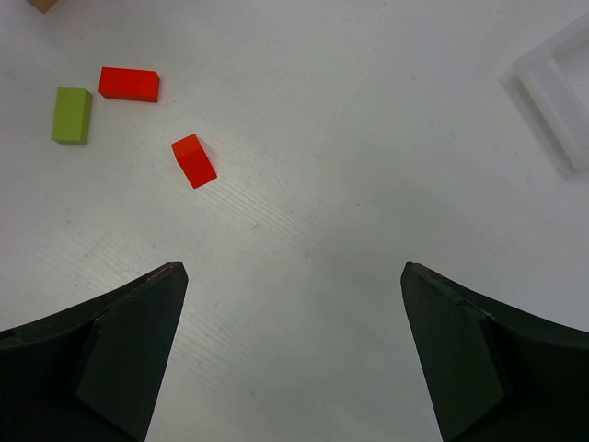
3D dist the loose blocks seen at (193,159) to the surface at (166,385) = 7.8 inches.
the surface at (289,18) depth (from camera) = 14.1 inches.
which nearer the surface at (445,321) or the loose blocks seen at (193,159) = The surface at (445,321).
spatial distance the surface at (167,229) to the surface at (244,137) = 4.4 inches.
the surface at (244,137) depth (from camera) = 13.5 inches.
camera range to the surface at (29,141) = 13.0 inches.
Distance (the surface at (289,18), the surface at (29,141)) = 10.7 inches.
the surface at (167,229) range from camera = 12.9 inches.
